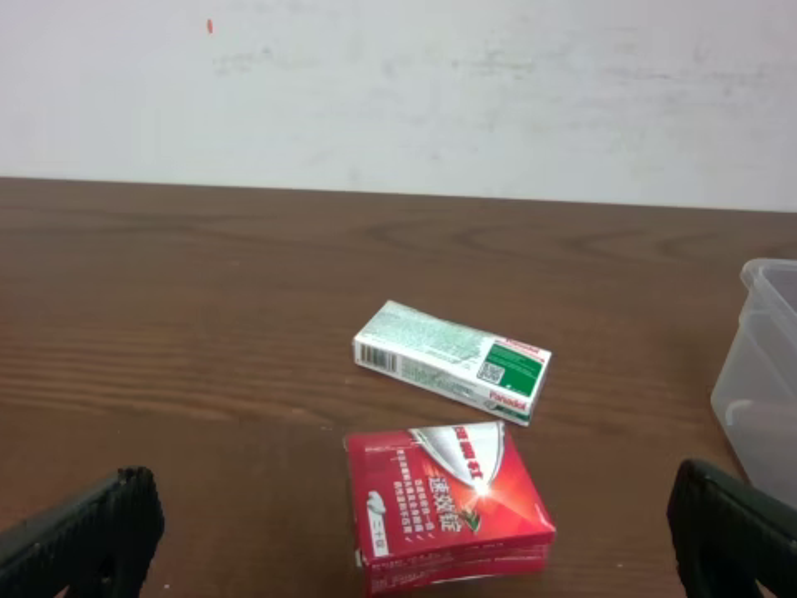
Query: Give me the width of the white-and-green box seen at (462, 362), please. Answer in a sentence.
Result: Edge to edge, the white-and-green box seen at (462, 362) spans 4.6 centimetres.
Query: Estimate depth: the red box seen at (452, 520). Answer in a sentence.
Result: The distance between the camera and the red box seen at (452, 520) comes out to 23.3 centimetres.
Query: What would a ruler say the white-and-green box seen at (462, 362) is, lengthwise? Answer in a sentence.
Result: From one end to the other, the white-and-green box seen at (462, 362) is roughly 11.7 centimetres.
